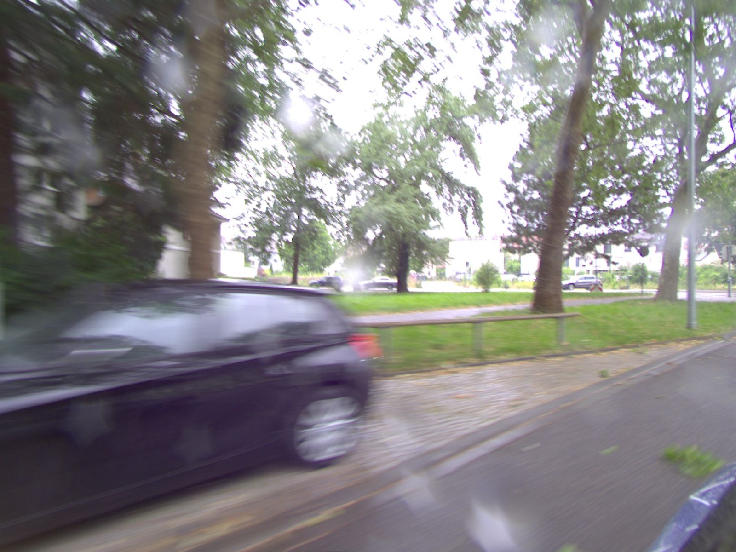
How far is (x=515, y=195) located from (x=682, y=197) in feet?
26.2

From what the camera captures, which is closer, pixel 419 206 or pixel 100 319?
pixel 100 319

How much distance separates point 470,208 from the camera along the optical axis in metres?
40.8

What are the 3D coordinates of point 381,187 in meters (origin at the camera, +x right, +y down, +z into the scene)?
(1.04, -7.01, 37.52)

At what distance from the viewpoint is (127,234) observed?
1159cm

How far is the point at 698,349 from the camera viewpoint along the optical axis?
30.1 feet

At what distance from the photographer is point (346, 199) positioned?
3424 centimetres

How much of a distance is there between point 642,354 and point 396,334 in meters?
4.40

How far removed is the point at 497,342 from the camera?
28.9ft

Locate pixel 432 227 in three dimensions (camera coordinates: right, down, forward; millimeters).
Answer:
(4630, -3423, 33562)

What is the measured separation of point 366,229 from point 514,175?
974cm

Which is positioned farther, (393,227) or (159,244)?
(393,227)

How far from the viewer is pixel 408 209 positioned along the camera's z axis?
30.4 meters

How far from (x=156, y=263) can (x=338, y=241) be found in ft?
52.9

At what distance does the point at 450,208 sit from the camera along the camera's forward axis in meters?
41.0

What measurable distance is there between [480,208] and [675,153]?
60.4ft

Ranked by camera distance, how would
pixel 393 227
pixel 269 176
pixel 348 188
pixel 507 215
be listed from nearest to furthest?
pixel 507 215 < pixel 393 227 < pixel 348 188 < pixel 269 176

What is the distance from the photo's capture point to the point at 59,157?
1298 cm

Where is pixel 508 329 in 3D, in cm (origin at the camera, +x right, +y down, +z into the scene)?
(315, 116, 1056)

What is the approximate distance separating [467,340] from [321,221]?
3499 centimetres

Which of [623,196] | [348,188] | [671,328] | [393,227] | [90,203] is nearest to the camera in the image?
[671,328]

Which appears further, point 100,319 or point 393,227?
point 393,227

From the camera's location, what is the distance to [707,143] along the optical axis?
1965cm
